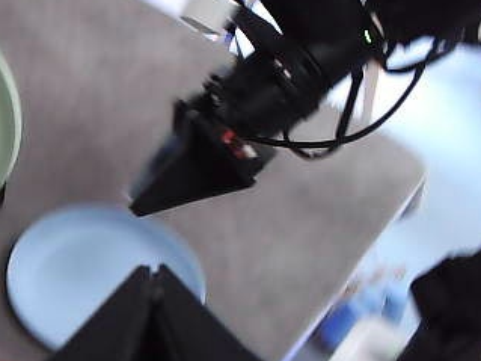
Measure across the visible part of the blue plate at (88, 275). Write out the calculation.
Actual size ≈ 19.7 cm
Edges: (6, 296), (181, 239)
Size in pixels = √((181 - 6)² + (296 - 239)²) = 184 px
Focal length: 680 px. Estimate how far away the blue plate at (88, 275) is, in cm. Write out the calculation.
Distance from the camera = focal length · actual size / size in pixels = 680 · 19.7 / 184 = 72.8 cm
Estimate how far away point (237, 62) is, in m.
0.484
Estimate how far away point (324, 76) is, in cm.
46.0
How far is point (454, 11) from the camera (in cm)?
42.8
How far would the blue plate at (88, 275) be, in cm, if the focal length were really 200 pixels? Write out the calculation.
Distance from the camera = focal length · actual size / size in pixels = 200 · 19.7 / 184 = 21.4 cm
